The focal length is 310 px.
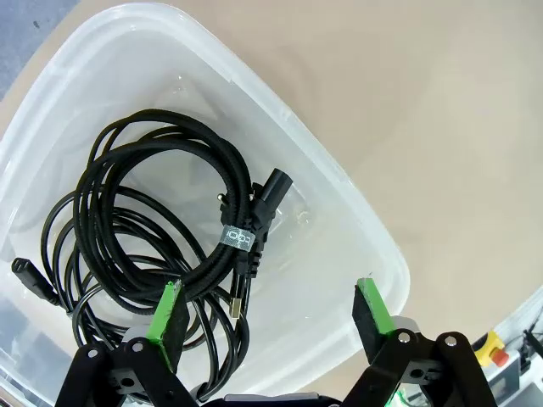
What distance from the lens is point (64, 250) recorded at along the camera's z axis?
23.1 centimetres

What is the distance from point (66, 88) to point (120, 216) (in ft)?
0.41

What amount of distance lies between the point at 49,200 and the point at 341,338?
238 mm

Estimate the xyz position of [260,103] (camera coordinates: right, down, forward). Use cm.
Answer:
(-0.4, -3.9, 10.8)

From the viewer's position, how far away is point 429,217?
0.27 metres

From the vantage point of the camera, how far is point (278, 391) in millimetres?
175

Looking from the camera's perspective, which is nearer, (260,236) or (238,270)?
(238,270)

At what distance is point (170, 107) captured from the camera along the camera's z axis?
20.2 centimetres

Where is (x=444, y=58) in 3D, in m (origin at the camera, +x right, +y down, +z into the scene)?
(0.149, -0.128, 0.211)

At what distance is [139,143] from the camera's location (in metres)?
0.17

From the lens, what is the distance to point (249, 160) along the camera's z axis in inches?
8.96

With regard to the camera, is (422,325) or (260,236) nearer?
(260,236)

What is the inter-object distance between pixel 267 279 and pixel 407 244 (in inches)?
5.47

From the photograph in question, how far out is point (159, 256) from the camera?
248 millimetres

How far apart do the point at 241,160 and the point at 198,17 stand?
0.12m

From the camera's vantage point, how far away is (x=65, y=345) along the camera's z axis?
26.5 cm

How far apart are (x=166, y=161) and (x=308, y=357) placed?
0.17 meters

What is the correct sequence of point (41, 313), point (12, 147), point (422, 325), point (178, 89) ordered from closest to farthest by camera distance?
1. point (12, 147)
2. point (178, 89)
3. point (41, 313)
4. point (422, 325)

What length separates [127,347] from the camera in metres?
0.09

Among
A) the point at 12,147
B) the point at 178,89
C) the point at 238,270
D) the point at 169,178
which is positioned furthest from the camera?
the point at 169,178

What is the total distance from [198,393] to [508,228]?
362mm

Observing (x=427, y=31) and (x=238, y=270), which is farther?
(x=427, y=31)

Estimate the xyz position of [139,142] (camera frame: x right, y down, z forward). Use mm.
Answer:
(-79, -41, 173)
